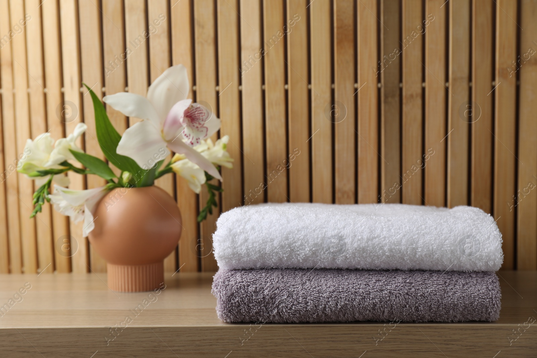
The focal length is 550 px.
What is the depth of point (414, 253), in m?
0.461
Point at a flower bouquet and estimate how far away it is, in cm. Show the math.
Position in the image: (133, 166)
Endpoints: (32, 216), (215, 116)
Apparent size = √((215 − 32)² + (216 − 116)²) = 209 px
True size ≈ 20.6 cm
Depth = focal length × true size / apparent size = 550 × 20.6 / 209 = 54.2 cm
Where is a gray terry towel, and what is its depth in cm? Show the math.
Position in the image: (356, 296)
Endpoints: (212, 292), (500, 296)
Apparent size = √((500 − 212)² + (296 − 292)²) = 288 px
True size ≈ 24.0 cm
Depth = focal length × true size / apparent size = 550 × 24.0 / 288 = 45.8 cm
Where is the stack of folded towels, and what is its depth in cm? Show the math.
Position in the image: (356, 263)
Endpoints: (218, 263), (500, 265)
Apparent size = √((500 − 218)² + (265 − 263)²) = 282 px
True size ≈ 23.8 cm
Depth = focal length × true size / apparent size = 550 × 23.8 / 282 = 46.4 cm
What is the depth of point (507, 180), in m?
0.606
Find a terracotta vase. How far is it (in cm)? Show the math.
Position in the image: (136, 236)
Endpoints: (128, 291), (142, 187)
Apparent size = √((142 − 128)² + (291 − 187)²) = 105 px
True size ≈ 10.4 cm
Depth = focal length × true size / apparent size = 550 × 10.4 / 105 = 54.5 cm
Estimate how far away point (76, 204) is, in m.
0.538
